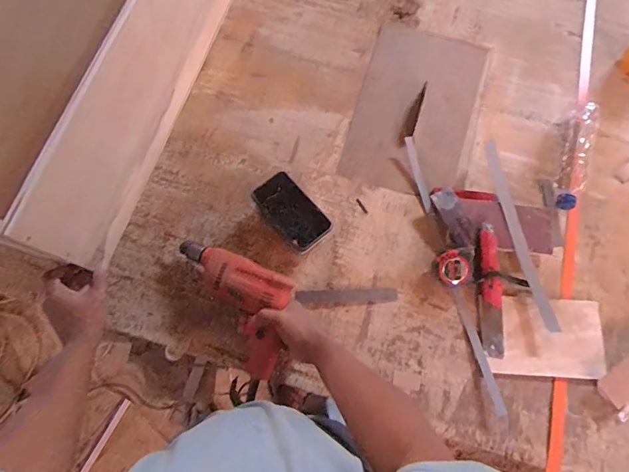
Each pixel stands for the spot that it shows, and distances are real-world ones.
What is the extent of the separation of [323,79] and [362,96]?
0.094 meters

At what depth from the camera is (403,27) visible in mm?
902

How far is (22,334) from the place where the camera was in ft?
4.825

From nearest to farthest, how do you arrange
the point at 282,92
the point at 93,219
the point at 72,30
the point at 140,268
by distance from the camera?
1. the point at 93,219
2. the point at 140,268
3. the point at 282,92
4. the point at 72,30

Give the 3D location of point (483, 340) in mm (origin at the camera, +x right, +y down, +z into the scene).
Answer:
(293, 180, 689)

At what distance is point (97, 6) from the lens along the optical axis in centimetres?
106.2

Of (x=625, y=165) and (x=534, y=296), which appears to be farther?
(x=625, y=165)

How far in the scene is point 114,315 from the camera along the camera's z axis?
0.691 meters

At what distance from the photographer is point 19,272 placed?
74.0 centimetres

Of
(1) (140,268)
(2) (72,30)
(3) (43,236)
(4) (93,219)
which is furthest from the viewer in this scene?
(2) (72,30)

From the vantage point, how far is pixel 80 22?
1.061 m

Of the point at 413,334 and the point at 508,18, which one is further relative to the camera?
the point at 508,18

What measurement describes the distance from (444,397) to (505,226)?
32.3cm

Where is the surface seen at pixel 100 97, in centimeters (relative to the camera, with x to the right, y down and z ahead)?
(-31.7, -20.5, 58.8)

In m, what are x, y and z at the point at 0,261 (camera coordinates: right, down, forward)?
(-0.580, 0.047, 0.737)

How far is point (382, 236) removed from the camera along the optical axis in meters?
0.750

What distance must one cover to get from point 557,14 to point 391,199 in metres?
0.591

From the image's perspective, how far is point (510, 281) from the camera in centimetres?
71.4

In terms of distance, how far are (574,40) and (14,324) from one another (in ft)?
6.324

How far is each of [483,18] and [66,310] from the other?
1.036 meters

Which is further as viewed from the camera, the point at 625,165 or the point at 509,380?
the point at 625,165

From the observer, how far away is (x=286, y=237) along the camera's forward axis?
2.429 feet

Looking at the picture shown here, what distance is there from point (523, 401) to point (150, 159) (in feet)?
2.601
